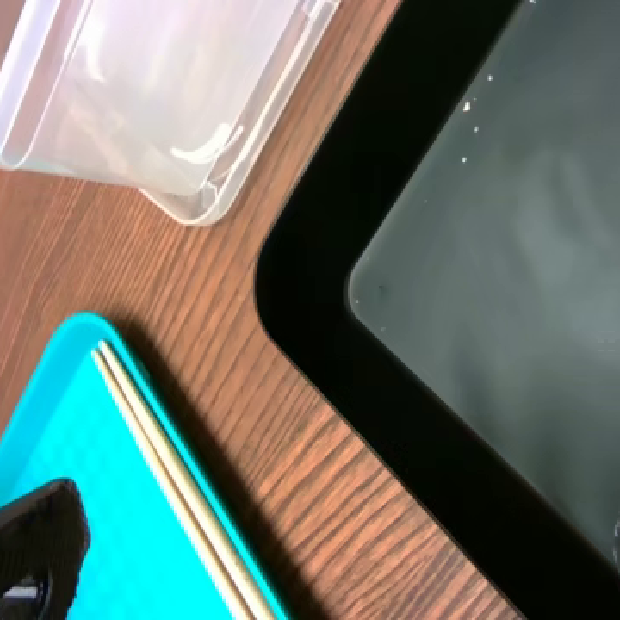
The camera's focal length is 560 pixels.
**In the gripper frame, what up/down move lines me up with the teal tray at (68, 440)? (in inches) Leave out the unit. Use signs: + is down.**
+5.3

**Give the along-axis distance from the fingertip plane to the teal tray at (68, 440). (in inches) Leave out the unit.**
7.6

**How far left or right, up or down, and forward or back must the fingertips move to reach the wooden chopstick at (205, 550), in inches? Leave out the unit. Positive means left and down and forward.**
(+2.5, +5.0, +4.2)

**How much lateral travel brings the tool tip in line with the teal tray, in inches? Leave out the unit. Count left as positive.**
+6.6

